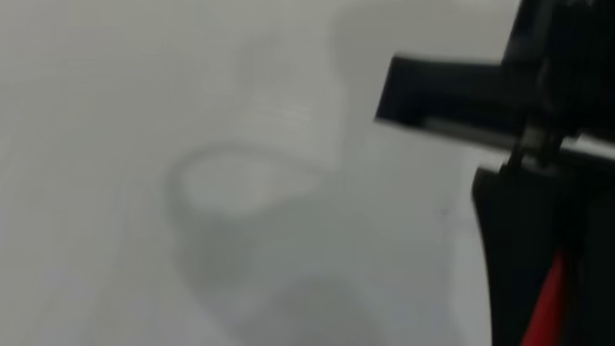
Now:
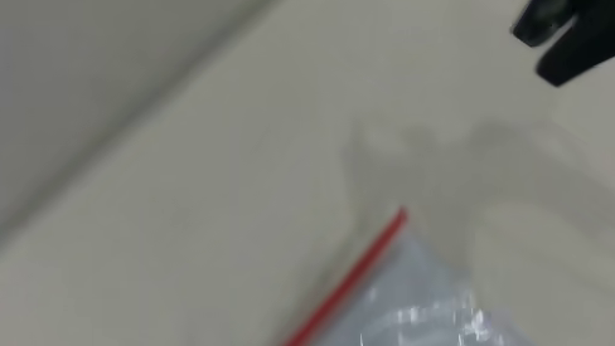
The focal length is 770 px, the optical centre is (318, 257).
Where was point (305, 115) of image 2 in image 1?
out of view
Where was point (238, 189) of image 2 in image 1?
out of view
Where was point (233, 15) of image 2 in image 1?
out of view
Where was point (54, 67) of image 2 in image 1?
out of view
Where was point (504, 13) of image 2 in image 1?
out of view
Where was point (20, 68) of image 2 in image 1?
out of view
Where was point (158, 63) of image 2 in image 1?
out of view
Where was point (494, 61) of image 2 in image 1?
out of view
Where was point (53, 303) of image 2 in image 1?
out of view
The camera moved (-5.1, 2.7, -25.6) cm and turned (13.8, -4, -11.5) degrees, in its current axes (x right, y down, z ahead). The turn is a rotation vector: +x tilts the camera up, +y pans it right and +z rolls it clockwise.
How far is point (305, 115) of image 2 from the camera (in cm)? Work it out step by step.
In image 1: out of view, so can't triangulate
Depth by eye ≈ 66.8 cm
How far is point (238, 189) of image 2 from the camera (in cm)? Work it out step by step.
In image 1: out of view, so can't triangulate
Depth by eye ≈ 62.5 cm
